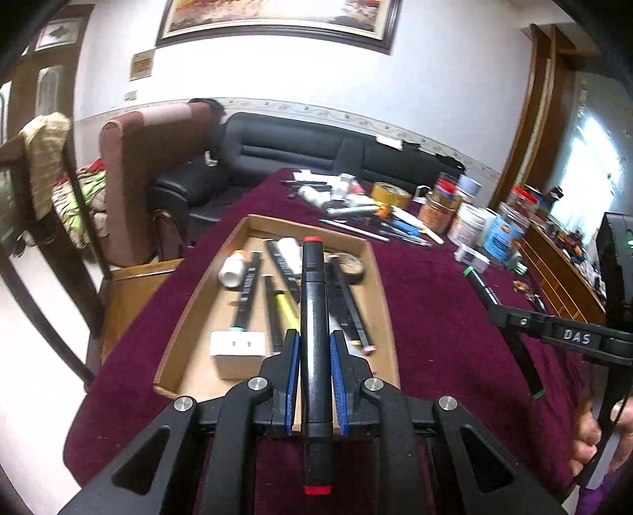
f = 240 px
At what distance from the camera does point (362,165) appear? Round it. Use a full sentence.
Point (362,165) sits 141 cm from the camera.

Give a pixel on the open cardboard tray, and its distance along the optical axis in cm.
(190,312), 22 cm

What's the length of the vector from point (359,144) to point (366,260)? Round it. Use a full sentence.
The Euclidean distance from point (359,144) to point (366,260) measures 131 cm.

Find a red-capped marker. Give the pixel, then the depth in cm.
(314,337), 12 cm

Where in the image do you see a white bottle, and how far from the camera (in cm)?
(234,269), 28 cm

